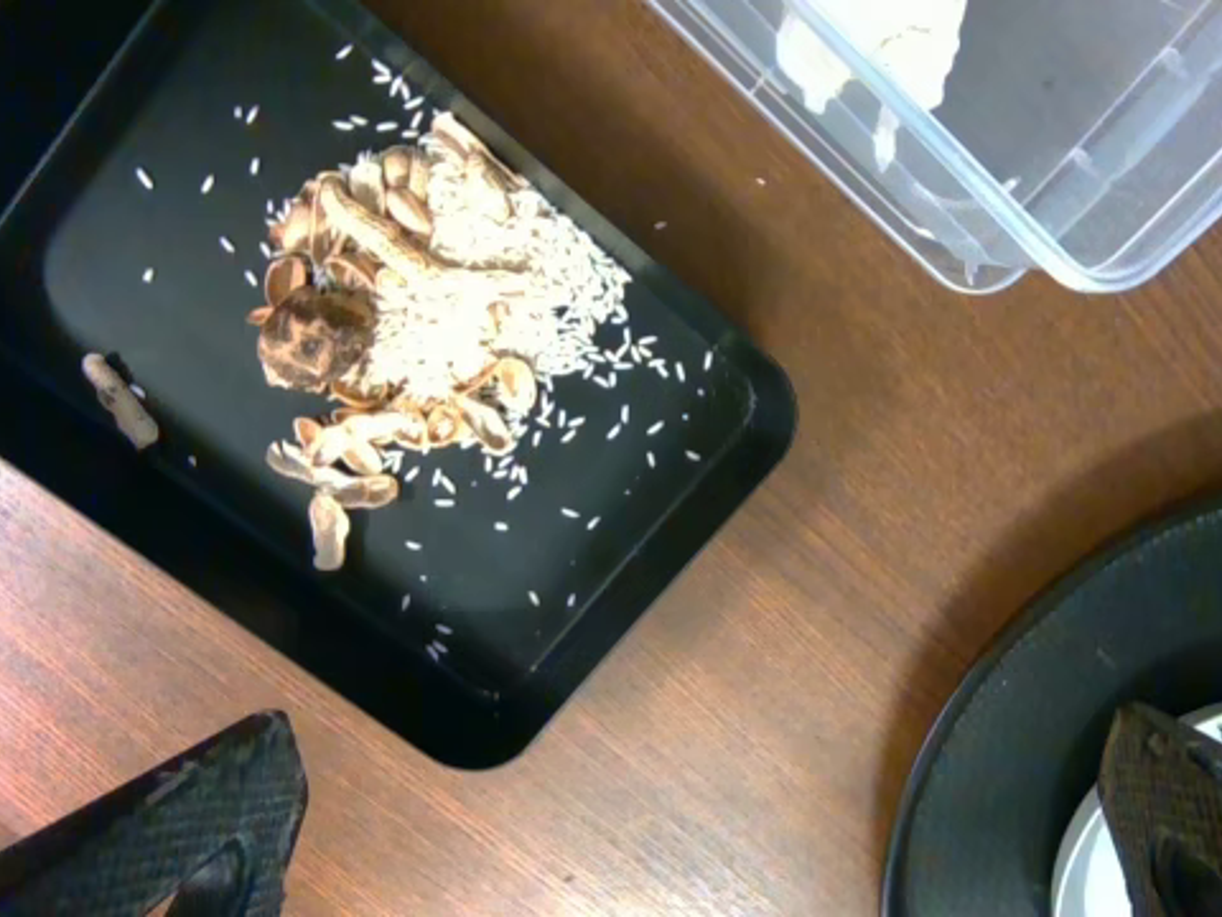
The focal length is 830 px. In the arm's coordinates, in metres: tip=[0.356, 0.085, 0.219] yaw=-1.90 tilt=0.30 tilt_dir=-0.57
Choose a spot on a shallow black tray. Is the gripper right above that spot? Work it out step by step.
Shallow black tray: at (100, 154)
Where the gripper would land: (667, 447)
Error right in the picture ≈ -0.198 m
Error up in the picture ≈ 0.104 m
Picture right, in the arm's axes = (cos(yaw), sin(yaw)) = (cos(-1.90), sin(-1.90)) = (-0.323, -0.946)
Picture up, in the arm's axes = (-sin(yaw), cos(yaw)) = (0.946, -0.323)
Move = error right × picture right + error up × picture up = -0.198 × (-0.323, -0.946) + 0.104 × (0.946, -0.323) = (0.162, 0.154) m
New position = tip + move = (0.356, 0.085) + (0.162, 0.154) = (0.518, 0.239) m
Length of the move = √(0.162² + 0.154²) = 0.224 m
Lined up (within 0.02 m)? 0.224 ≥ 0.02, so no
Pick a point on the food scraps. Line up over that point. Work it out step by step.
Food scraps: at (416, 294)
Where the gripper would land: (667, 447)
Error right in the picture ≈ -0.090 m
Error up in the picture ≈ 0.057 m
Picture right, in the arm's axes = (cos(yaw), sin(yaw)) = (cos(-1.90), sin(-1.90)) = (-0.323, -0.946)
Picture up, in the arm's axes = (-sin(yaw), cos(yaw)) = (0.946, -0.323)
Move = error right × picture right + error up × picture up = -0.090 × (-0.323, -0.946) + 0.057 × (0.946, -0.323) = (0.083, 0.067) m
New position = tip + move = (0.356, 0.085) + (0.083, 0.067) = (0.439, 0.152) m
Length of the move = √(0.083² + 0.067²) = 0.107 m
Lined up before the move (within 0.02 m)? 0.107 ≥ 0.02, so no
